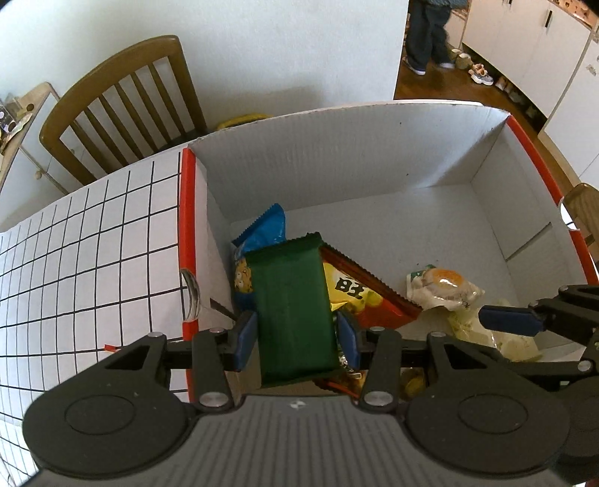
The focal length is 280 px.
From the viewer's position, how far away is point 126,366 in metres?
0.072

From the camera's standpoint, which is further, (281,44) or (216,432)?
(281,44)

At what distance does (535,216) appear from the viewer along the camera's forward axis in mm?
174

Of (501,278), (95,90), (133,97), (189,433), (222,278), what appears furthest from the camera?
(133,97)

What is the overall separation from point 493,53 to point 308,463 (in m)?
2.370

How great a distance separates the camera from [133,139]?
700mm

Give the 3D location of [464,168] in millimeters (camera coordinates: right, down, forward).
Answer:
(174, -83, 243)

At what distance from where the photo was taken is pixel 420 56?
139.9cm

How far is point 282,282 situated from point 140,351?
86 millimetres

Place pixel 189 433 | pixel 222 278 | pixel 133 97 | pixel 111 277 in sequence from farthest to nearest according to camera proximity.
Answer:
pixel 133 97 > pixel 111 277 > pixel 222 278 > pixel 189 433

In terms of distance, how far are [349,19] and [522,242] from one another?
92.8 centimetres

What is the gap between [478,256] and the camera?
0.234 m

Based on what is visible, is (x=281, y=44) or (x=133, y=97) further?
(x=281, y=44)

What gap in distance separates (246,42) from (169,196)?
2.433ft

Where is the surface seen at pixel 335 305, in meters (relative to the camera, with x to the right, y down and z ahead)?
(0.024, 0.034, 0.168)

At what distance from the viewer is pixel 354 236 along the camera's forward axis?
0.251m

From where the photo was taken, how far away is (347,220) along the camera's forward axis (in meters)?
0.257

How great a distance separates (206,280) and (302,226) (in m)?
0.123

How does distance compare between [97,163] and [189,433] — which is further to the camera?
[97,163]

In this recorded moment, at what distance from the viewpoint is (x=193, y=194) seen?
162 mm

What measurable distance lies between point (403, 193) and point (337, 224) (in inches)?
3.09

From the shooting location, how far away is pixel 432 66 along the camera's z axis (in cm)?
161.2

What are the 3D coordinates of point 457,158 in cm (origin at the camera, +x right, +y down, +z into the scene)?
(15.7, -8.8, 22.9)
